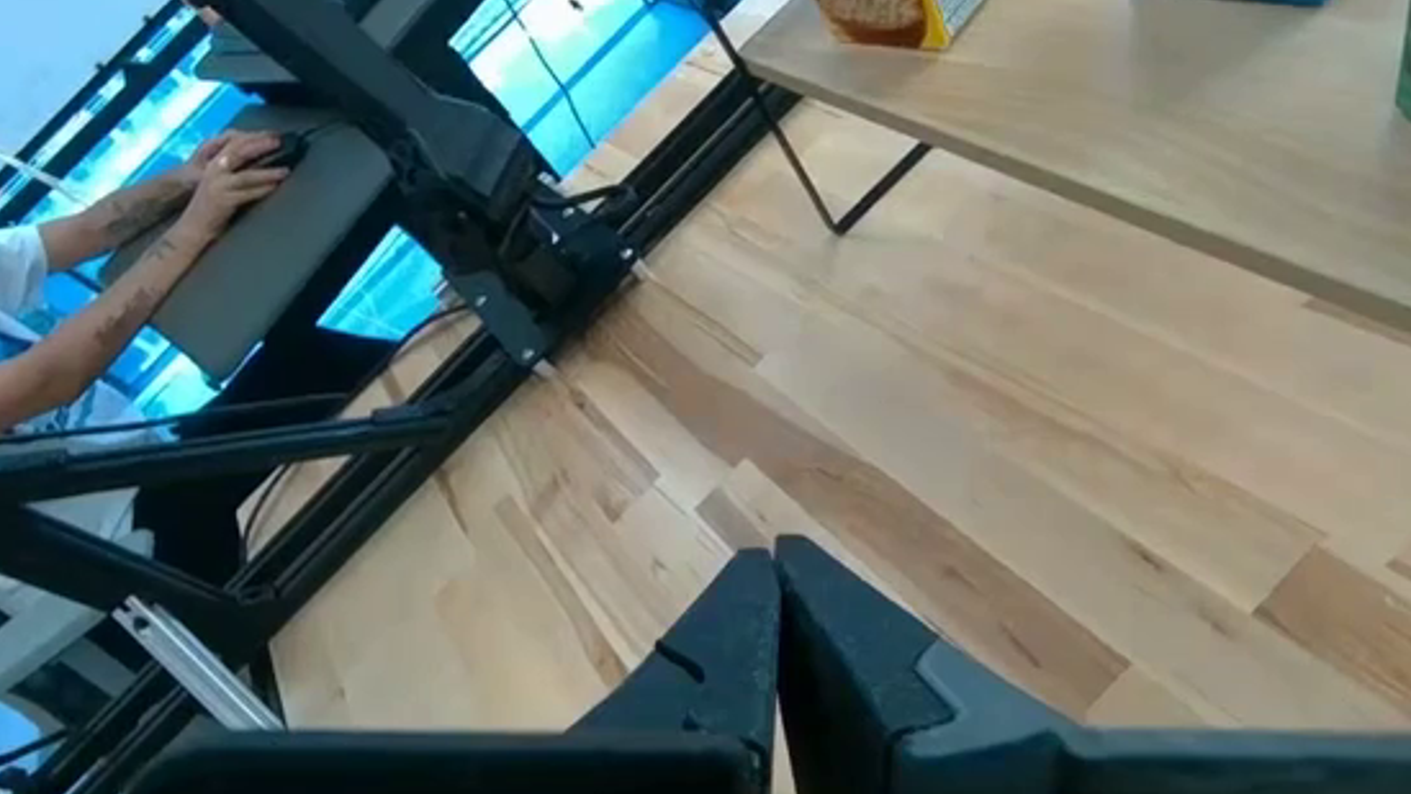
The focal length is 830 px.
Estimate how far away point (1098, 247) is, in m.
0.455
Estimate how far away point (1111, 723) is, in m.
0.334
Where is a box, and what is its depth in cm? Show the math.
Position in the image: (890, 3)
Endpoints: (821, 6), (977, 6)
Size in the image = 977 - 821 = 156 px
Actual size: about 7.4 cm
Depth = focal length * actual size / size in the image = 830 * 7.4 / 156 = 39.4 cm
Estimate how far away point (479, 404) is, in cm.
65.8
